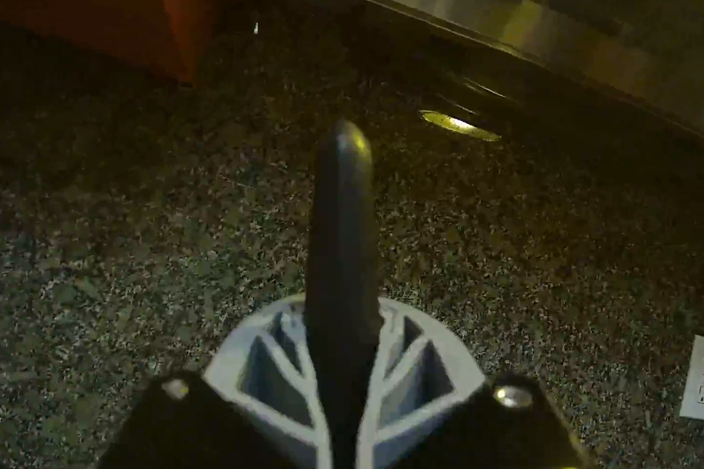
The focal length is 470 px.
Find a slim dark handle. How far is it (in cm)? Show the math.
Location: (342, 202)
Endpoints: (305, 306), (379, 302)
Apparent size = sqrt((379 - 305)^2 + (306 - 302)^2) = 74 px
Physical size: about 1.6 cm
Distance from the camera = focal length * physical size / apparent size = 470 * 1.6 / 74 = 10.2 cm
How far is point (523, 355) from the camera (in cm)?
53.6
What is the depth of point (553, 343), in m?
0.545
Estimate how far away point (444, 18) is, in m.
0.542
